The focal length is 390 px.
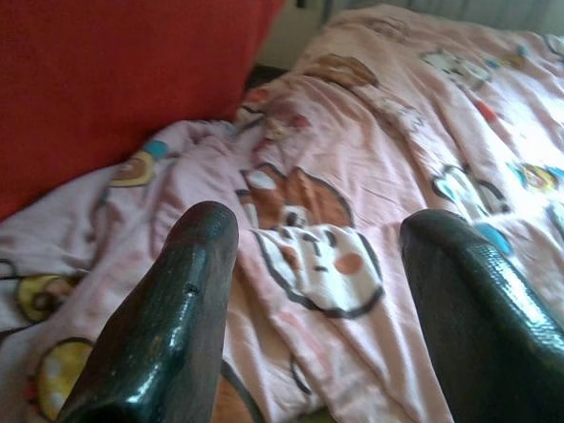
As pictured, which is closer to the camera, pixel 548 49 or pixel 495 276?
pixel 495 276

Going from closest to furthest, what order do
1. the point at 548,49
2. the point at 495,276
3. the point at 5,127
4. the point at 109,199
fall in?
the point at 495,276, the point at 5,127, the point at 109,199, the point at 548,49

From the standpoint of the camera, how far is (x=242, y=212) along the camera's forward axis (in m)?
0.48

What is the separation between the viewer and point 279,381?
33.3cm

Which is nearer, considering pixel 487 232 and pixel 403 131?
pixel 487 232

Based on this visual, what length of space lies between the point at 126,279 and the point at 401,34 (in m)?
0.99

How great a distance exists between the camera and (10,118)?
29.4 cm

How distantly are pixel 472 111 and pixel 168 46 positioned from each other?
2.016 ft

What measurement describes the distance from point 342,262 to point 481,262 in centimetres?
35.1

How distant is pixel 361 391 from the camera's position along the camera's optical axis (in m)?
0.35

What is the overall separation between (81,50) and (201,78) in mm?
230

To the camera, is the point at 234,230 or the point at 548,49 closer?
the point at 234,230

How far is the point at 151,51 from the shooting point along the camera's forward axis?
0.39m

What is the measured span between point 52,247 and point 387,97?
640mm

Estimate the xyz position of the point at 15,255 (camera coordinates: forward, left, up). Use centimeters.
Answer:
(35.0, 24.0, -4.0)

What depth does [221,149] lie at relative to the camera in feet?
1.96

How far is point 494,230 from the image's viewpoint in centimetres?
42.7

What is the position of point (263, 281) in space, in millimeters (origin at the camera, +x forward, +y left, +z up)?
(364, 18, -66)

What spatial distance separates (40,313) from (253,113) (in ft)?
1.92

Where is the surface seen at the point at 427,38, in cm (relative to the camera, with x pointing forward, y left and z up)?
(103.9, -40.3, 48.0)

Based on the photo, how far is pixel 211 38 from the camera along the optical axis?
47.9 cm

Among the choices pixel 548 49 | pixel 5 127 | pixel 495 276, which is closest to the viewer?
pixel 495 276

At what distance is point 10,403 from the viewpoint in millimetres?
319
